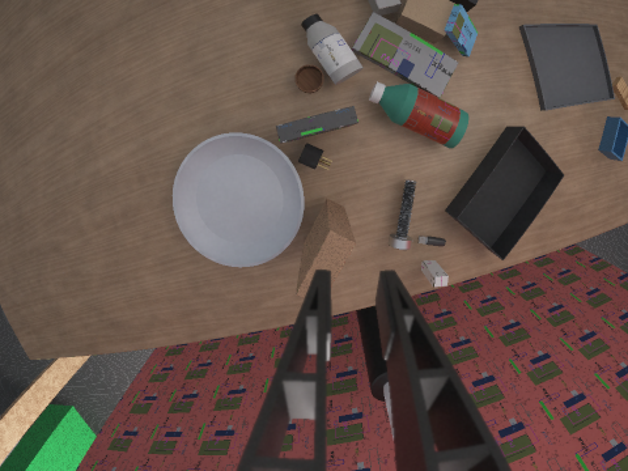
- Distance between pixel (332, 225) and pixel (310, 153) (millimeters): 151 mm
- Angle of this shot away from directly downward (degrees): 17 degrees
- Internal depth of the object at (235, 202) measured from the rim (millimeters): 22 mm
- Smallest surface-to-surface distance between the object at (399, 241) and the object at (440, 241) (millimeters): 15 mm
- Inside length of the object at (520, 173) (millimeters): 181 mm
